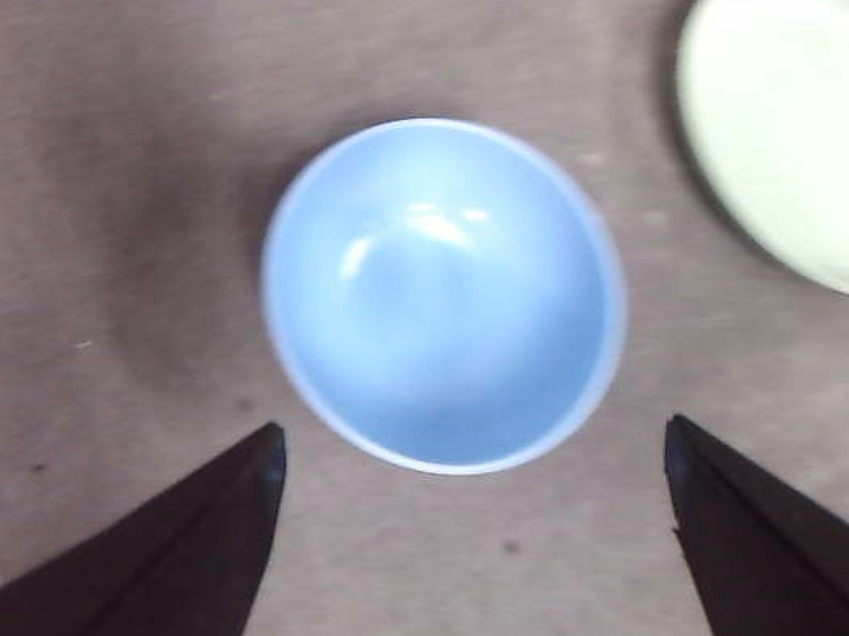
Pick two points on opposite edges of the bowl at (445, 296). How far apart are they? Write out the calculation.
Physical size ≈ 13.4 cm
Edges: (443, 120), (443, 472)
Size in the image = 472 − 120 = 352 px
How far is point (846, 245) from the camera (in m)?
0.40
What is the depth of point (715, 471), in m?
0.10
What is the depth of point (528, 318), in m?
0.32
